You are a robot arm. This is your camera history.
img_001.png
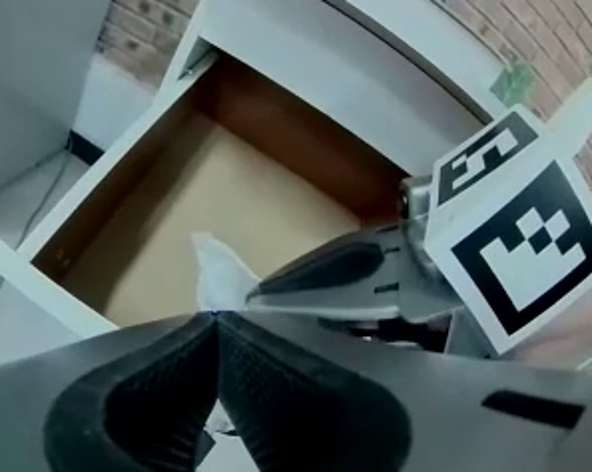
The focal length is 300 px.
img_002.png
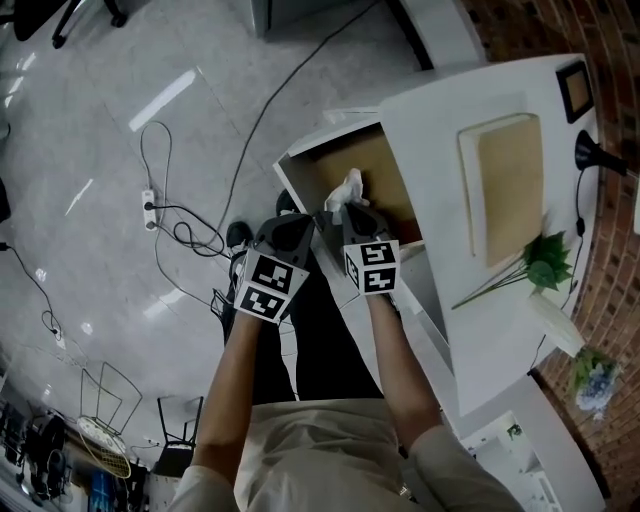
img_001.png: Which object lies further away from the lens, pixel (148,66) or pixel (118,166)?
Pixel (148,66)
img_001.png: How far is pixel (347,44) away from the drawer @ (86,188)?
23.1 cm
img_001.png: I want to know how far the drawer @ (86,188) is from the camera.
16.9 cm
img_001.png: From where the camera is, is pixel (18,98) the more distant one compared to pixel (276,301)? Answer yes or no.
Yes
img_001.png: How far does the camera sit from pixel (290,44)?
22.2 cm
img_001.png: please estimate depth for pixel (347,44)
21.9 cm
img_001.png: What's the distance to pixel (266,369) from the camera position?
8.5 cm
